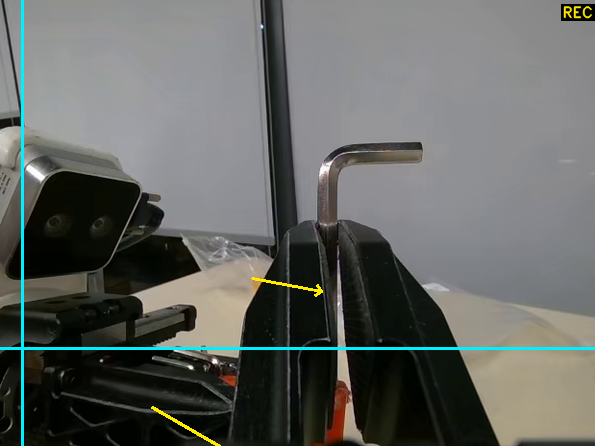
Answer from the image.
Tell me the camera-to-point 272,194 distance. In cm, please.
approx. 95.5cm
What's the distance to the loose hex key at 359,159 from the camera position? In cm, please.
approx. 9.6cm
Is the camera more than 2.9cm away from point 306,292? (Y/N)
Y
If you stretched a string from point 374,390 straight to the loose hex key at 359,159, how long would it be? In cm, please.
approx. 5.5cm
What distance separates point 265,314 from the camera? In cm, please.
approx. 6.5cm
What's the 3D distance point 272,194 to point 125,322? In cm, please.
approx. 82.9cm
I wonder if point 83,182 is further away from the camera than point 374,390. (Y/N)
Y
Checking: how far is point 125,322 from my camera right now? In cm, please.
approx. 13.2cm
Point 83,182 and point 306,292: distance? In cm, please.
approx. 8.4cm
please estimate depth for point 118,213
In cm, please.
approx. 13.0cm
